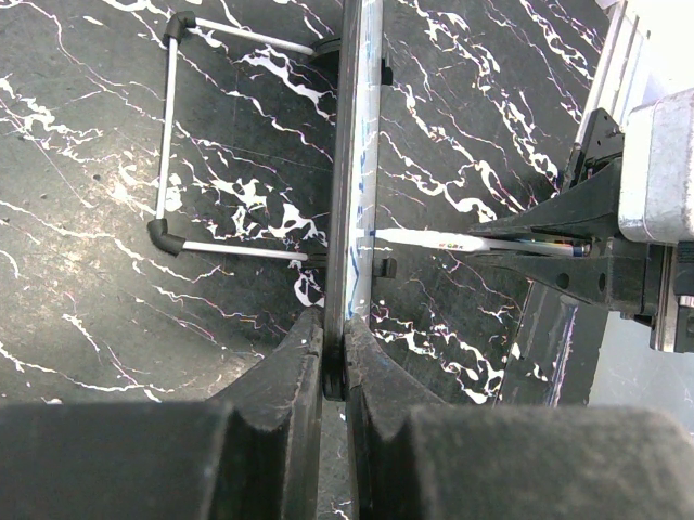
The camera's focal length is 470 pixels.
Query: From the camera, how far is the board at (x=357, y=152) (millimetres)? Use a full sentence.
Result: The image puts the board at (x=357, y=152) at a depth of 138 mm.
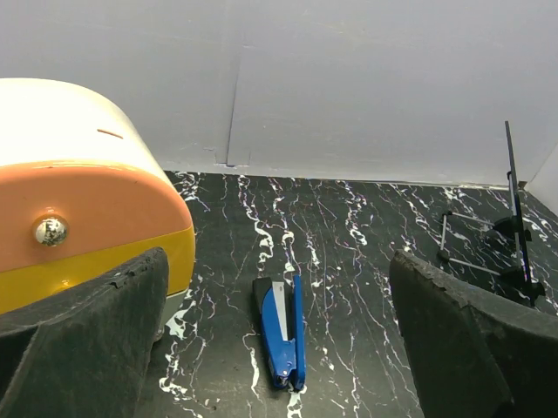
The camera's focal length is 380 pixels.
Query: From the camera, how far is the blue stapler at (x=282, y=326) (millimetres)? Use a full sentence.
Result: The image puts the blue stapler at (x=282, y=326) at a depth of 452 mm.
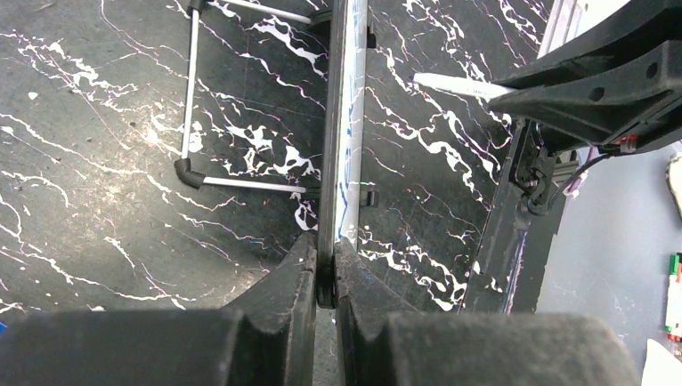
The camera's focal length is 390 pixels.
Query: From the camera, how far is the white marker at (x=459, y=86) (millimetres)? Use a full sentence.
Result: The image puts the white marker at (x=459, y=86) at a depth of 272 mm.
